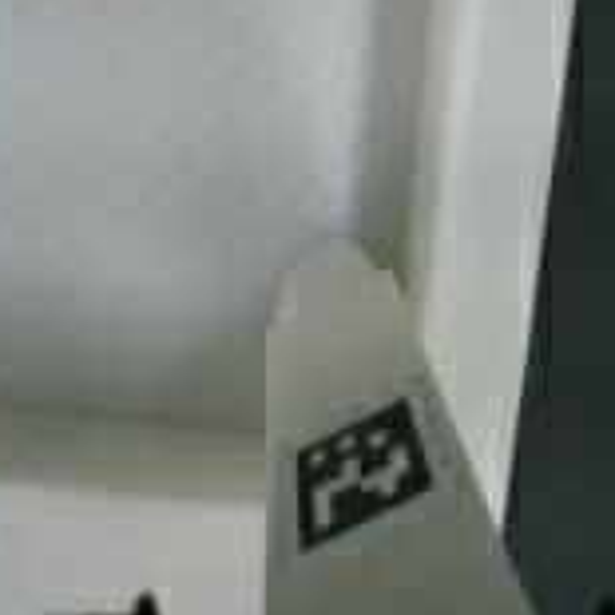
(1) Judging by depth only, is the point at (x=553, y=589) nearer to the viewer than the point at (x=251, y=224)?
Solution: no
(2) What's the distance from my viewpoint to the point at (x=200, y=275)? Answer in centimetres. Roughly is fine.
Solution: 17
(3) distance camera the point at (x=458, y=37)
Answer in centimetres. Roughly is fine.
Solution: 14
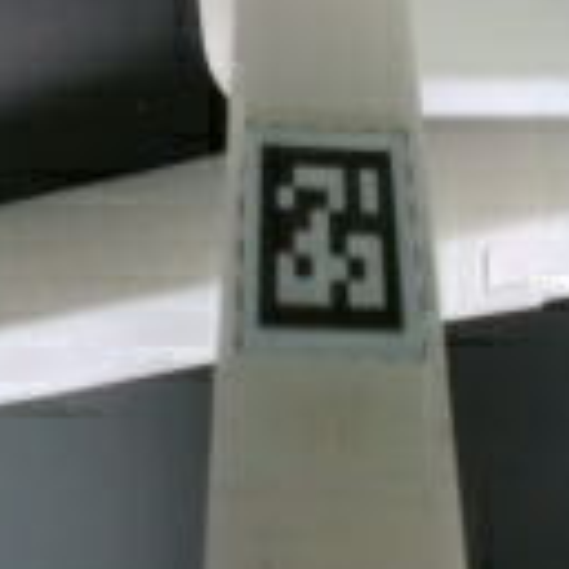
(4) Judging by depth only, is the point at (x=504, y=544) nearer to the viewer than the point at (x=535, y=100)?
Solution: no
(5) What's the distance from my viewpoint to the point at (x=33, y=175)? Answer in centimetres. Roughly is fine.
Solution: 23
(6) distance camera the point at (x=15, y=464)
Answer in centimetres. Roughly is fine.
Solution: 31
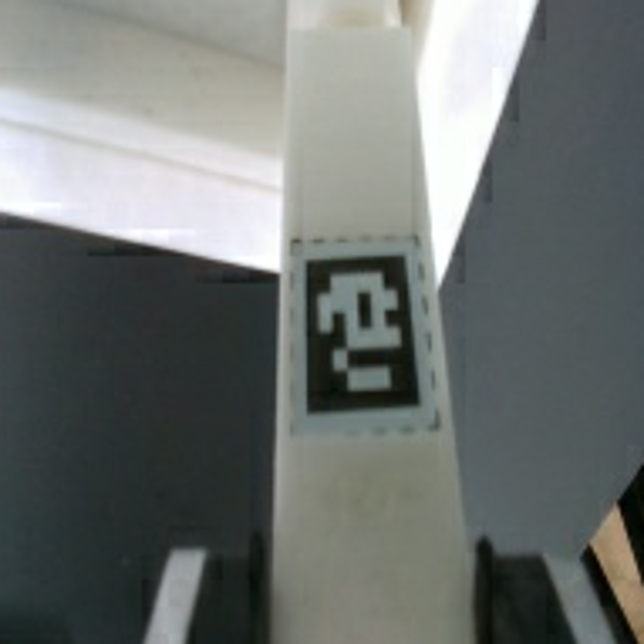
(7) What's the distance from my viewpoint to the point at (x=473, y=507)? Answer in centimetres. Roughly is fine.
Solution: 31
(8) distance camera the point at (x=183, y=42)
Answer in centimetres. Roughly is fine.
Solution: 17
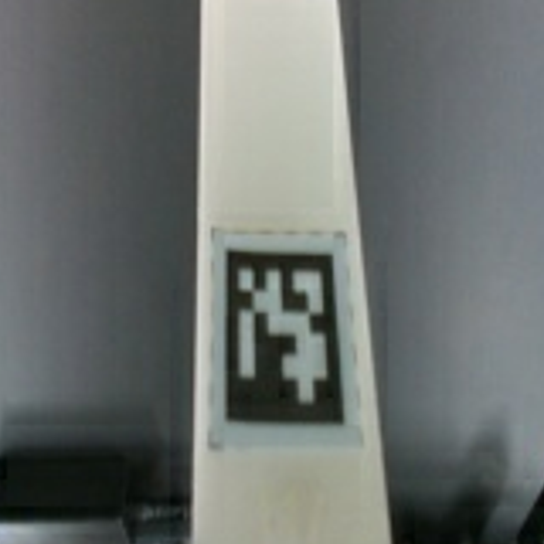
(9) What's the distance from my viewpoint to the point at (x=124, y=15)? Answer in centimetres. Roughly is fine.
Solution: 24
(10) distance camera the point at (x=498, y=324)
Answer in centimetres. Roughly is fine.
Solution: 36
